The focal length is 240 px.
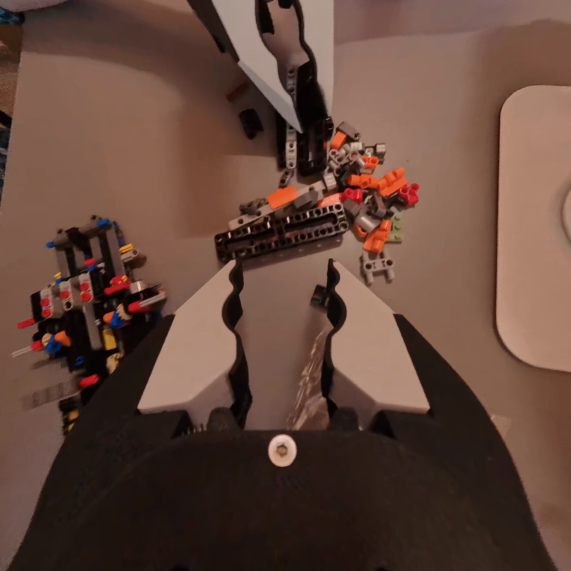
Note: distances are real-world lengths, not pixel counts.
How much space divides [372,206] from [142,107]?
239 mm

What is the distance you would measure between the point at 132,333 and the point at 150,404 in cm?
15.1

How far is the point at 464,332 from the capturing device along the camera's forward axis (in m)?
0.178

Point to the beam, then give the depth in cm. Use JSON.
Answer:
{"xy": [291, 152], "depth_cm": 20.4}

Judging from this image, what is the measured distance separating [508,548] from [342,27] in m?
0.347

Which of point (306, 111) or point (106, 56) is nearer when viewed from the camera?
point (306, 111)

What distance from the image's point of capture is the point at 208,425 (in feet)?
0.203

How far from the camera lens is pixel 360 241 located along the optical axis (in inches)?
7.71

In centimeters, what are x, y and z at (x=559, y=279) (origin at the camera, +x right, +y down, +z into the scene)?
(20.1, -0.4, 17.6)

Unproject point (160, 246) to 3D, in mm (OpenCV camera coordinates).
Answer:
(-109, -34, 209)

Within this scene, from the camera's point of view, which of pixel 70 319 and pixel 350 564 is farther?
pixel 70 319

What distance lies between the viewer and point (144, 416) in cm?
5.9

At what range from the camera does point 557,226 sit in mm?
181

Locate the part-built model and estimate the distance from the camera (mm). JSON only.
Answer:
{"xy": [86, 302], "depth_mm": 180}

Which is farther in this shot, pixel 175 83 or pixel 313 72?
pixel 175 83

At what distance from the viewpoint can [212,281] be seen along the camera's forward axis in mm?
109

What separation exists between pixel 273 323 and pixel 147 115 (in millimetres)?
234

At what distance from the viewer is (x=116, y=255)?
7.78 inches

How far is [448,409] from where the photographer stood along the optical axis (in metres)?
0.061
